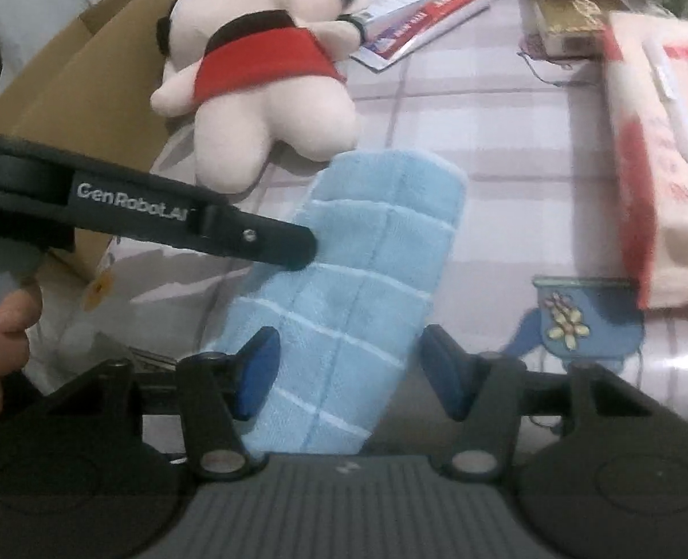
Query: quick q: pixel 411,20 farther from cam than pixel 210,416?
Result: yes
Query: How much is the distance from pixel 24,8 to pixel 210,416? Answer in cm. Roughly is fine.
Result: 174
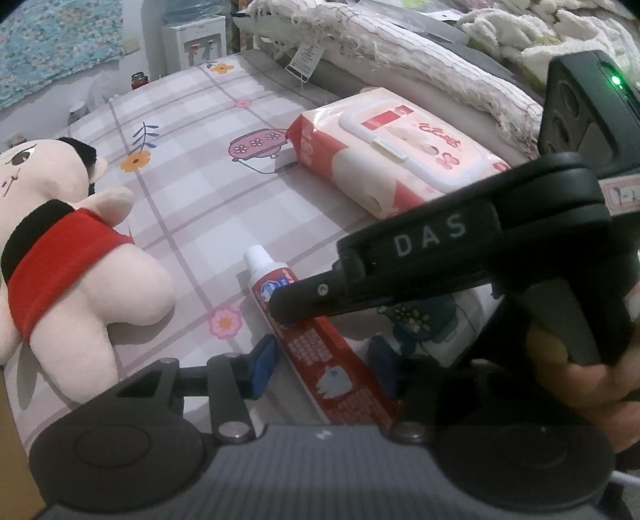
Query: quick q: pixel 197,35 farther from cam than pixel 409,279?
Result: yes
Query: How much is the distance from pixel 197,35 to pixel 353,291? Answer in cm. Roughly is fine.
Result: 157
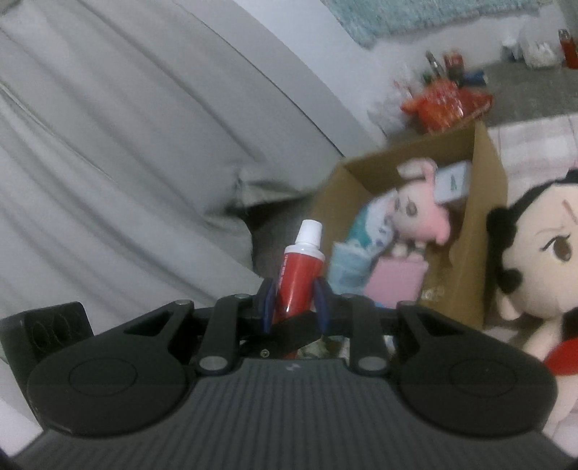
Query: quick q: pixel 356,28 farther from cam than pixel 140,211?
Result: yes
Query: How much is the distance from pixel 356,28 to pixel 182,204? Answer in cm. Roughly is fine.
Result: 152
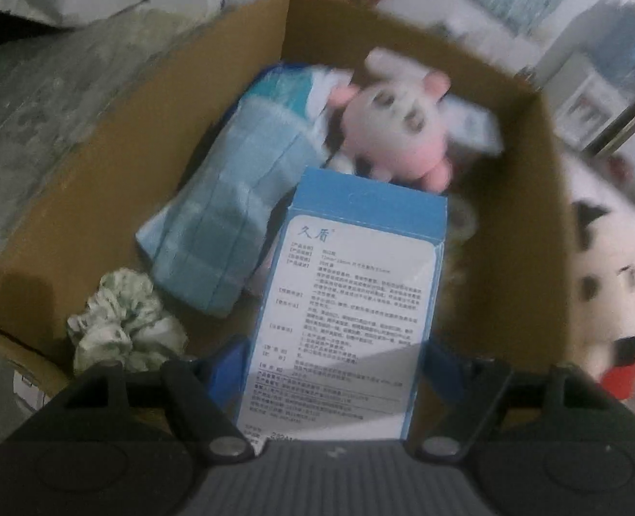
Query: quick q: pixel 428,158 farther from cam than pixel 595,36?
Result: no
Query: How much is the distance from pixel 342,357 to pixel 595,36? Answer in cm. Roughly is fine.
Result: 181
